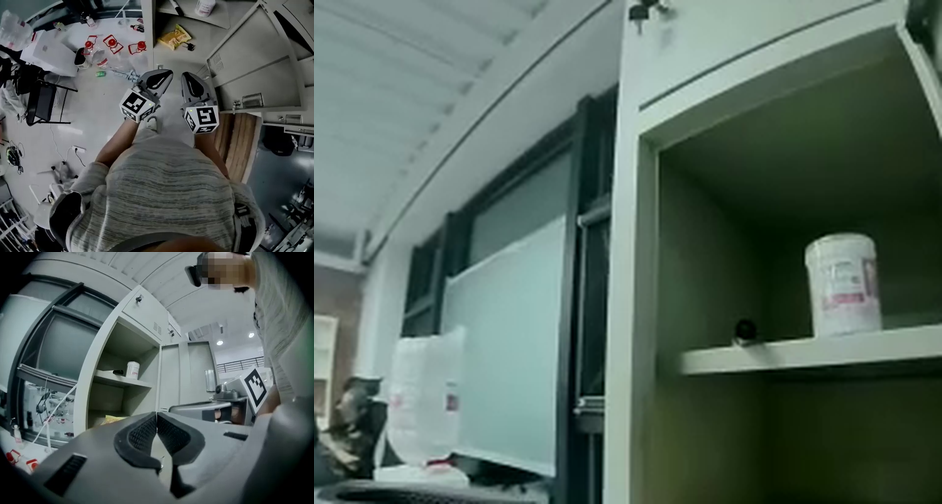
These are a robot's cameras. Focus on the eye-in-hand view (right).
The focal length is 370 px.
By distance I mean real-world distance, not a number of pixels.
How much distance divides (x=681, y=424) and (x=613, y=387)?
0.123m

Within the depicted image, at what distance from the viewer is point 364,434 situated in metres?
1.989

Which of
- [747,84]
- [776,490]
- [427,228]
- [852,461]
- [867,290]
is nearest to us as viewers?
[867,290]

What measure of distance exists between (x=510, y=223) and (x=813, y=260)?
7.545ft

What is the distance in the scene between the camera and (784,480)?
0.503m

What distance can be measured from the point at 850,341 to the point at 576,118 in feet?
6.467

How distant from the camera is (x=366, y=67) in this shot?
6.183 feet

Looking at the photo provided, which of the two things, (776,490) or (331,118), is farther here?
(331,118)

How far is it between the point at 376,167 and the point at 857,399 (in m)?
3.436

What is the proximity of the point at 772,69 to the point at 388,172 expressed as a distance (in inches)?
132.21

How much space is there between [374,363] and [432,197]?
1.578 m

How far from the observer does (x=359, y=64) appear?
185.6 cm

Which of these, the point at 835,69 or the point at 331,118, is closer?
the point at 835,69

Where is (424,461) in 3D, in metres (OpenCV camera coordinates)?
(-0.707, 0.671, 1.035)

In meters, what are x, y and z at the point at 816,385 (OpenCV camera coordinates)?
(0.310, 0.208, 0.531)

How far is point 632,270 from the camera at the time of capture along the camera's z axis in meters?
0.317

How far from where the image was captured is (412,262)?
352.1 centimetres

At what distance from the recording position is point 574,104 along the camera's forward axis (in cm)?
204.8

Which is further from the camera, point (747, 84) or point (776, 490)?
point (776, 490)

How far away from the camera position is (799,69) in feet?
0.910

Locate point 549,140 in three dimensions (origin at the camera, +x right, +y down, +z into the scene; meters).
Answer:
(-0.473, -0.685, 2.274)

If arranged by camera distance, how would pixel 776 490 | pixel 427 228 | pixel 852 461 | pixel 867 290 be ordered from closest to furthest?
pixel 867 290 < pixel 852 461 < pixel 776 490 < pixel 427 228

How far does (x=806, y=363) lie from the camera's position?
24.6 centimetres
